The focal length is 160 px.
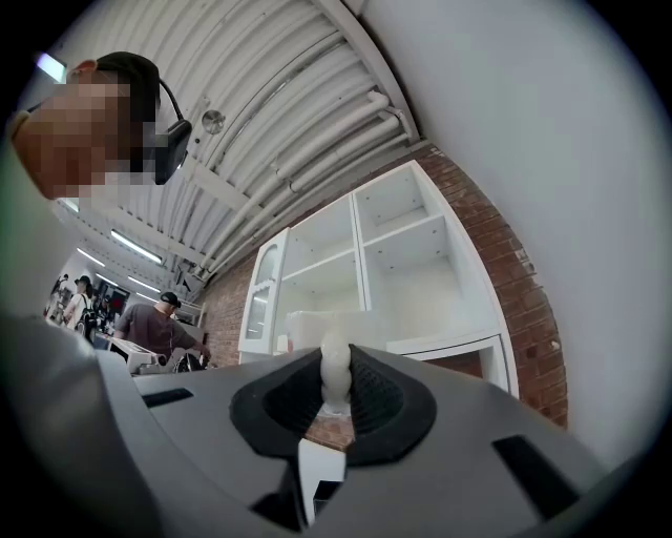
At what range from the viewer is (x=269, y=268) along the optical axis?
818mm

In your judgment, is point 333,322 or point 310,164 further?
point 310,164

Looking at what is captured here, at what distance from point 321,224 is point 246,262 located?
67.72 inches

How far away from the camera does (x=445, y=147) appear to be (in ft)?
2.580

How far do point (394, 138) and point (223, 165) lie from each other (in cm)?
177.0

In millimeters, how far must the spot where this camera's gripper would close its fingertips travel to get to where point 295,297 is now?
676

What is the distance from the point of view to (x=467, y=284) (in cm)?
36.2

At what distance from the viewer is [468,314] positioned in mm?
413

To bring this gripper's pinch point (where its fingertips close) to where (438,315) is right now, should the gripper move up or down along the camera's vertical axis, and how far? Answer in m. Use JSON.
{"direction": "down", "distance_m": 0.119}

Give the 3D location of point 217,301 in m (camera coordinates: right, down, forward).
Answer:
(-1.986, 0.568, 2.247)

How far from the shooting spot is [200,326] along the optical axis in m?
2.334

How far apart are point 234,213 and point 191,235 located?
1.294m

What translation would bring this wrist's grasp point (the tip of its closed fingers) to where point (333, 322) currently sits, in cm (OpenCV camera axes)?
(0.4, -0.8, 2.0)

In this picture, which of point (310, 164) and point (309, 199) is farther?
point (309, 199)

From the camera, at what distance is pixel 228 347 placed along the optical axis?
1449 millimetres

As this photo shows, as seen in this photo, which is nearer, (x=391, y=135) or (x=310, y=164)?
(x=391, y=135)

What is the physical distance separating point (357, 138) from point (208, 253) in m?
2.517

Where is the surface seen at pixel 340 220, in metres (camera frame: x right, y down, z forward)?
(0.019, -0.244, 0.807)

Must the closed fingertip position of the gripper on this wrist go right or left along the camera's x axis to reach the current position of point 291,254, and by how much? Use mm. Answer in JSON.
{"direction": "left", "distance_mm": 238}

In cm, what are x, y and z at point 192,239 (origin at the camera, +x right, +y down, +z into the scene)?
(-272.6, -52.7, 235.7)

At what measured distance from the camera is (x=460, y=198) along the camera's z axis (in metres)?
0.676

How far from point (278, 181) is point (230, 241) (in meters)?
1.269

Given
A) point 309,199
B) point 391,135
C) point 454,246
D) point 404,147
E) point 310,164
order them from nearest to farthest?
point 454,246 → point 391,135 → point 404,147 → point 310,164 → point 309,199

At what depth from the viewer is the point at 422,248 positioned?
0.513 m

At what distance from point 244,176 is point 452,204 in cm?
200.3

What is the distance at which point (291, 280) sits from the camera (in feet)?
2.313

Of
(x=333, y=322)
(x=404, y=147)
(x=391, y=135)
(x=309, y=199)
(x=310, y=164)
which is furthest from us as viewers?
(x=309, y=199)
